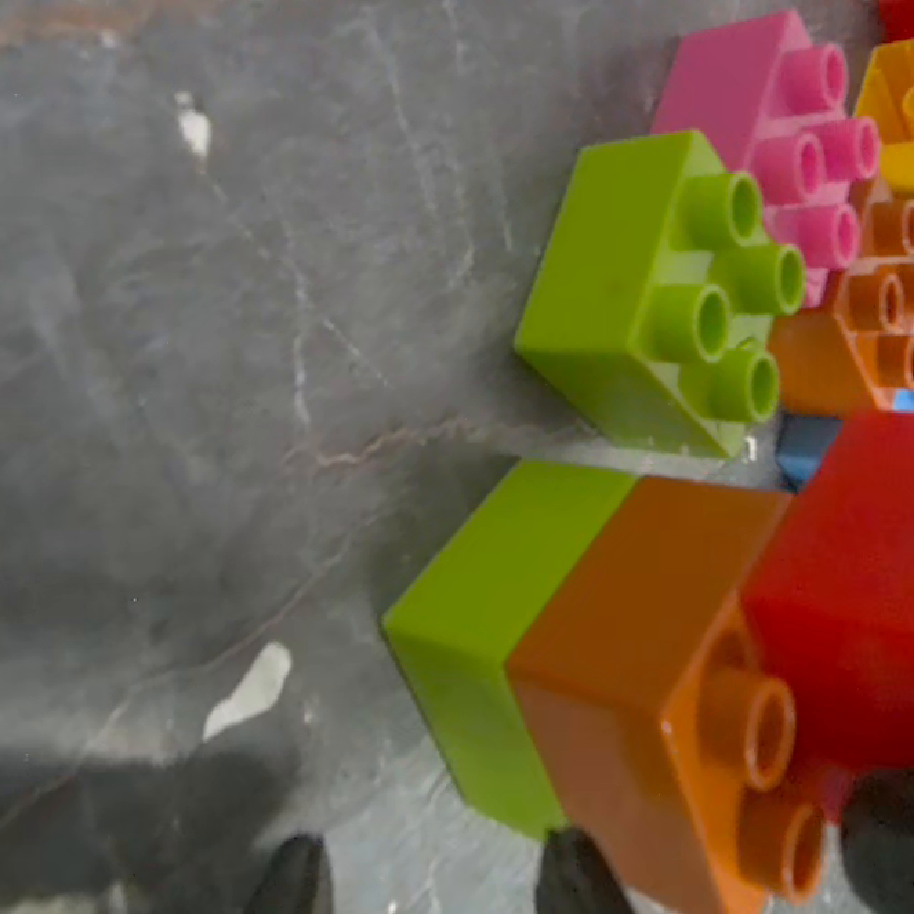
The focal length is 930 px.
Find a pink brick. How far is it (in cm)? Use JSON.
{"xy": [755, 80], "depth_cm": 13.8}
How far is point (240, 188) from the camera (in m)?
0.095
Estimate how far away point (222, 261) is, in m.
0.094
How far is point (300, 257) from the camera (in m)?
0.101
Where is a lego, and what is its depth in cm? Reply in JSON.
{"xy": [663, 287], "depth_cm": 11.7}
